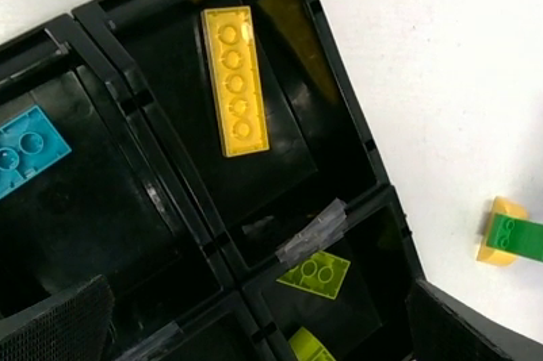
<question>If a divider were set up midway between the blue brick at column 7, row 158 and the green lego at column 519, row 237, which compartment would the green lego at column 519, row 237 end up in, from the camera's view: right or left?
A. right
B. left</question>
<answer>A.</answer>
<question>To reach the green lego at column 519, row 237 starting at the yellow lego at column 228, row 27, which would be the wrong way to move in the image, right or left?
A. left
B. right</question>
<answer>A.</answer>
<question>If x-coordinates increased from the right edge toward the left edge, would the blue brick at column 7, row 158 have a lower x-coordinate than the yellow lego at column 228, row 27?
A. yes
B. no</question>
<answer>B.</answer>
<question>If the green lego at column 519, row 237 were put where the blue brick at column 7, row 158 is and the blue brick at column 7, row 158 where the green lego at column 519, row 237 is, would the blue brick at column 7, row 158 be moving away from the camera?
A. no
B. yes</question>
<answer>B.</answer>
